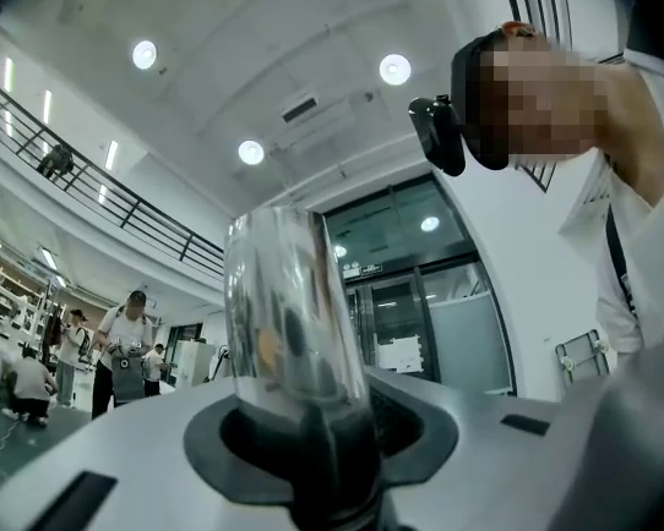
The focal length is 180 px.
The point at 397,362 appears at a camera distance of two hundred twenty-one centimetres.
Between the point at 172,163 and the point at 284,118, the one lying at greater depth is the point at 172,163.
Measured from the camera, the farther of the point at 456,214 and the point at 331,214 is the point at 331,214.
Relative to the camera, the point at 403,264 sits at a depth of two hundred seventy-four centimetres.
